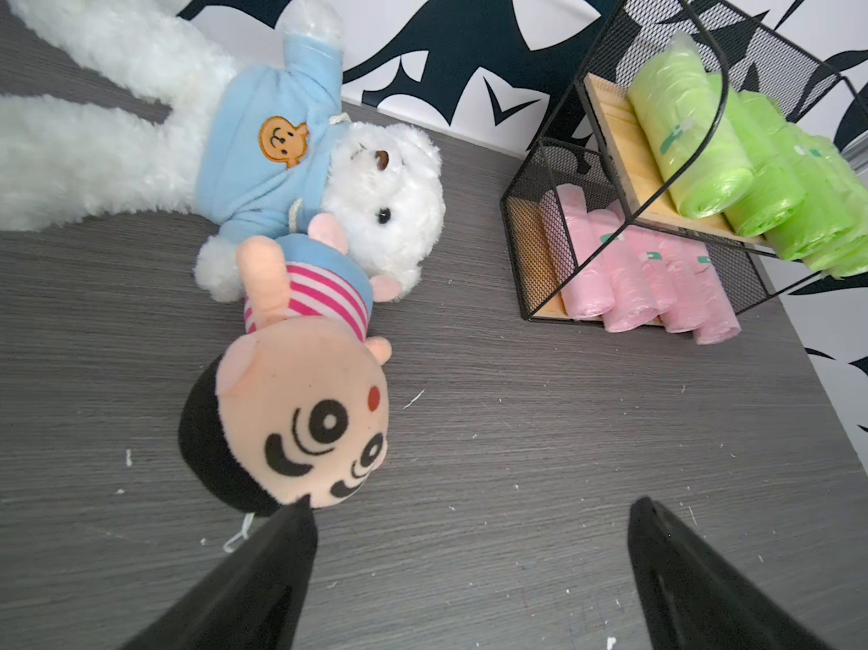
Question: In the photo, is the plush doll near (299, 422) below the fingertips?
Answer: No

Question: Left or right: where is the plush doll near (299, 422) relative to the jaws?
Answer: Left

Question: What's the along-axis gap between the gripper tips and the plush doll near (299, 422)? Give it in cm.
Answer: 7.8 centimeters

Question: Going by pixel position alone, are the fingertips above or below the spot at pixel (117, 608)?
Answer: Above

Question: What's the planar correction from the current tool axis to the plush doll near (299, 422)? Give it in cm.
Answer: 8.2 centimeters left / 3.7 centimeters down

